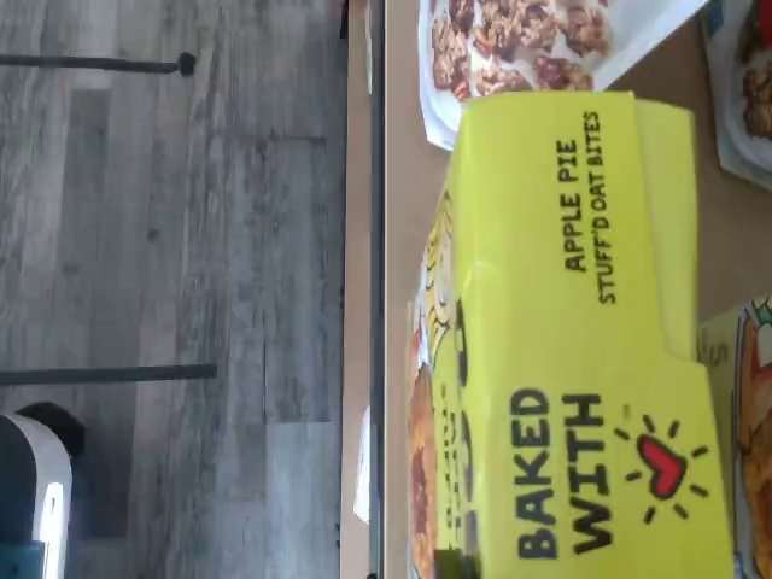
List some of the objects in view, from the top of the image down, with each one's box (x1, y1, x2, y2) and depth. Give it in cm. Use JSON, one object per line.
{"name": "food box", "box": [417, 0, 706, 150], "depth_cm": 26.1}
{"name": "white granola package", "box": [702, 0, 772, 189], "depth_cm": 30.5}
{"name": "black metal chair leg", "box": [0, 52, 197, 77], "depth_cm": 110.7}
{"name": "black metal chair leg", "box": [0, 364, 217, 387], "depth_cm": 98.3}

